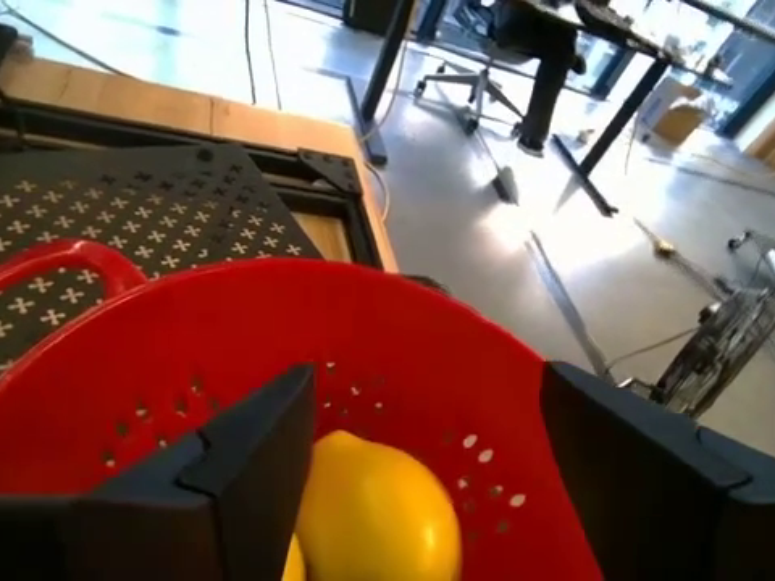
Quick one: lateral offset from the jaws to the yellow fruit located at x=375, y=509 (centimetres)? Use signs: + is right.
-1.4
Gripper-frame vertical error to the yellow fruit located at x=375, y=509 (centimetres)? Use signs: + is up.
-3.6
